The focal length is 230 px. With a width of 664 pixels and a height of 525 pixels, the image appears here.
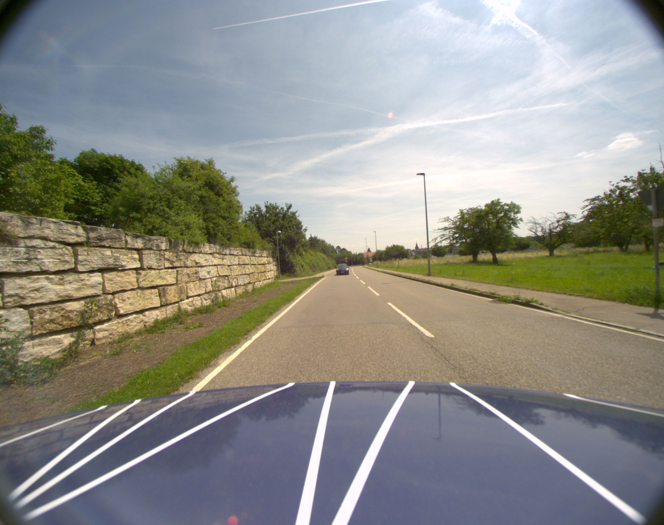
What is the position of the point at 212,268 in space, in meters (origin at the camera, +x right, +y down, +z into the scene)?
(-5.05, 0.13, 9.74)

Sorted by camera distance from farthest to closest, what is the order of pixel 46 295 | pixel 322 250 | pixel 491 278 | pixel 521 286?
1. pixel 322 250
2. pixel 491 278
3. pixel 521 286
4. pixel 46 295

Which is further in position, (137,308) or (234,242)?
(234,242)

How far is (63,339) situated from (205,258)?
17.2ft

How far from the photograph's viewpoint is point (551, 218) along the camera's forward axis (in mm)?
35042

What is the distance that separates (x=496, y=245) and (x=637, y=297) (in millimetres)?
22482

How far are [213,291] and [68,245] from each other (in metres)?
5.11

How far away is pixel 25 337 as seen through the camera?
3744 millimetres

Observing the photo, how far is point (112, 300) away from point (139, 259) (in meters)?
1.19

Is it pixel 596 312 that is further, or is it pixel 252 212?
pixel 252 212

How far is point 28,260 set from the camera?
3.89 metres

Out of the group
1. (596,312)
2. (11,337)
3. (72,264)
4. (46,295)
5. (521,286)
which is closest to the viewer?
(11,337)

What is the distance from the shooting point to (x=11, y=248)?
3759 millimetres

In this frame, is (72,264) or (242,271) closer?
(72,264)

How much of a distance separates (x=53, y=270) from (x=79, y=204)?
614cm

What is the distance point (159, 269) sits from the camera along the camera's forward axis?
675 cm

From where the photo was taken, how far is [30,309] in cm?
388

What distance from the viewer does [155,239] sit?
7095 millimetres

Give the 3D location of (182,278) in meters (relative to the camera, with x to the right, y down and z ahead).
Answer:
(-4.95, 0.45, 7.63)

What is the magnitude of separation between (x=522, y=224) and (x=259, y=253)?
88.8 feet

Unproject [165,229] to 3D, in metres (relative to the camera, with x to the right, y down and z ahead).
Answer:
(-5.38, -1.15, 7.49)

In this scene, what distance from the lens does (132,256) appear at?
6.00m

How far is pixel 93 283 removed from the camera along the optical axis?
4.88 meters
